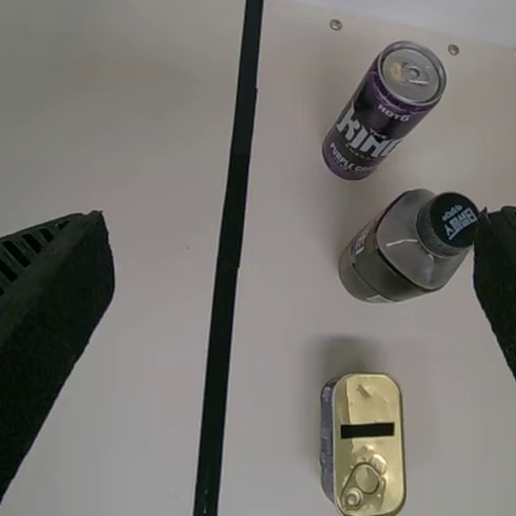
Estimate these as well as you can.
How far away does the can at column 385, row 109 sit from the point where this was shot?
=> Along the camera's viewing axis, the can at column 385, row 109 is 396 mm out.
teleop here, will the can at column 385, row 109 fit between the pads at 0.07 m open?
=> yes
